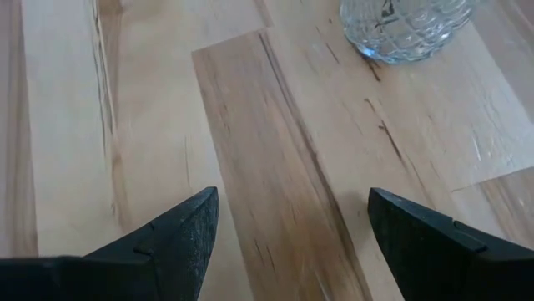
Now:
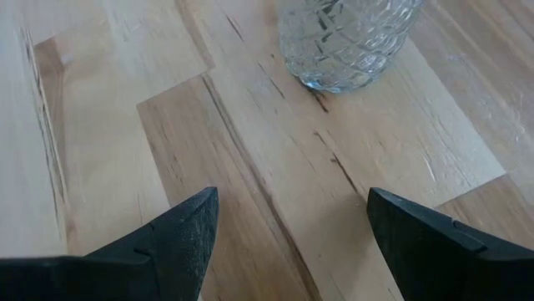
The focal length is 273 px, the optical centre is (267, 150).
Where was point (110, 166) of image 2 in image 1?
[160, 107]
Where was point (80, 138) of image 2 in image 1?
[133, 77]
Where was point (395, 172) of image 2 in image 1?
[440, 145]
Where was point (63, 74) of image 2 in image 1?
[122, 16]
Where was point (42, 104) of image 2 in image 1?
[99, 42]
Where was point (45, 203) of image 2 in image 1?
[93, 134]
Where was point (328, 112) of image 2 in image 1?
[380, 81]
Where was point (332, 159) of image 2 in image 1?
[380, 126]
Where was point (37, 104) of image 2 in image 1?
[94, 41]
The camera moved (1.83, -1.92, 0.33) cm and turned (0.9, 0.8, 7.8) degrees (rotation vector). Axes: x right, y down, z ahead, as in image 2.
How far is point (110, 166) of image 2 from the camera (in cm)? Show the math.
In image 1: (160, 107)
Lens distortion: small
With the camera's turn undone = (160, 107) rotated by (-0.9, -0.8, -7.8) degrees = (151, 126)
Parallax in x = 151 − 110 = 41 px
Pixels from centre = 151 − 267 = -116 px
Depth = (focal length × move right − pixels from centre × move ahead) ÷ parallax = (273 × 1.83 − (-116) × 0.33) ÷ 41 = (499.59 − (-38.28)) ÷ 41 = 537.87 ÷ 41 = 13.1 cm
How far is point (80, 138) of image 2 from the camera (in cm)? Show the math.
In image 1: (133, 77)
Lens distortion: small
With the camera's turn undone = (133, 77) rotated by (-0.9, -0.8, -7.8) degrees = (120, 100)
Parallax in x = 120 − 80 = 40 px
Pixels from centre = 120 − 267 = -147 px
Depth = (focal length × move right − pixels from centre × move ahead) ÷ parallax = (273 × 1.83 − (-147) × 0.33) ÷ 40 = (499.59 − (-48.51)) ÷ 40 = 548.1 ÷ 40 = 13.7 cm
